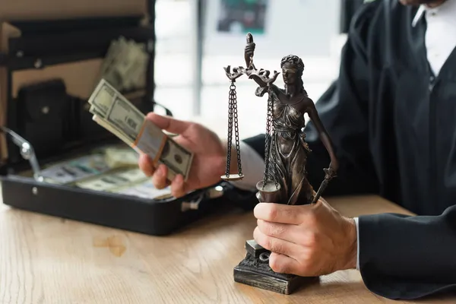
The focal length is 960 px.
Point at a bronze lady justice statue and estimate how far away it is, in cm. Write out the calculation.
Location: (279, 156)
Endpoints: (274, 289), (286, 56)
Span in the image = √((286 - 274)² + (289 - 56)²) = 233 px
Physical span ≈ 25.5 cm
Distance from the camera = focal length × physical span / span in the image = 960 × 25.5 / 233 = 105.1 cm
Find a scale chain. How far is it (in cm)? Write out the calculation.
Location: (229, 128)
Endpoints: (227, 177), (232, 82)
Span in the image = √((232 - 227)² + (177 - 82)²) = 95 px
Physical span ≈ 10.6 cm
Distance from the camera = focal length × physical span / span in the image = 960 × 10.6 / 95 = 107.1 cm
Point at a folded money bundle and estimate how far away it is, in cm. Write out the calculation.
Location: (137, 130)
Endpoints: (93, 93), (188, 172)
Span in the image = √((188 - 93)² + (172 - 93)²) = 124 px
Physical span ≈ 16.6 cm
Distance from the camera = focal length × physical span / span in the image = 960 × 16.6 / 124 = 128.5 cm
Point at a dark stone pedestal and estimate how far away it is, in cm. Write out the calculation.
Location: (264, 272)
Endpoints: (242, 261), (299, 287)
Span in the image = √((299 - 242)² + (287 - 261)²) = 63 px
Physical span ≈ 7.2 cm
Distance from the camera = focal length × physical span / span in the image = 960 × 7.2 / 63 = 109.7 cm
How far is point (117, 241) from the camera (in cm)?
123.0
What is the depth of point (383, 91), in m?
1.472
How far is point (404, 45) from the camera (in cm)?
144.4
